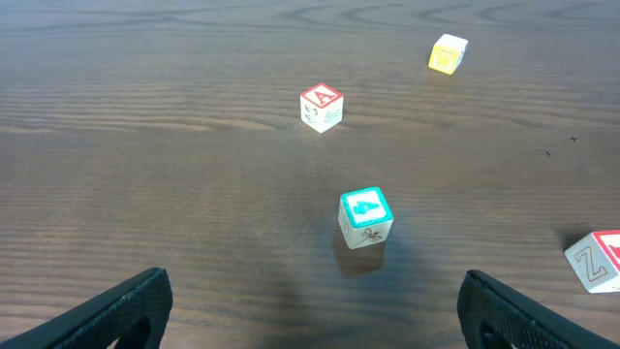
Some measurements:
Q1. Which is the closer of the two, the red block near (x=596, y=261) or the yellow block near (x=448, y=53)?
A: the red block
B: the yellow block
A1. A

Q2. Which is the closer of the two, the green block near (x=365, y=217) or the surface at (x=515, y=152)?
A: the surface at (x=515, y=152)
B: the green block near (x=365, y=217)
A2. B

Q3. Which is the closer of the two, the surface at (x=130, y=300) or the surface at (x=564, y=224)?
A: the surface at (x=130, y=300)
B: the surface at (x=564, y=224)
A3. A

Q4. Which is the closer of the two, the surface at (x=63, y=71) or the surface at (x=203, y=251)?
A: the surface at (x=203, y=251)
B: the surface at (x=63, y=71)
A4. A

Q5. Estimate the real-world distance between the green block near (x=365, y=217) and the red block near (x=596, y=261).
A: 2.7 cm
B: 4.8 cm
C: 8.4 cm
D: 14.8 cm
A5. D

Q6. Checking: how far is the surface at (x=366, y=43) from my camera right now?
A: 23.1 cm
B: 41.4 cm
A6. B

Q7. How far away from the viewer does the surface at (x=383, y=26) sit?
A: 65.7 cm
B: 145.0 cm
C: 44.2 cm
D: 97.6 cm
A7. C

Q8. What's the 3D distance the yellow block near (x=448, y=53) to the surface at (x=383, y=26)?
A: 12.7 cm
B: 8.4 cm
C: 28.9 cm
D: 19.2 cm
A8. A

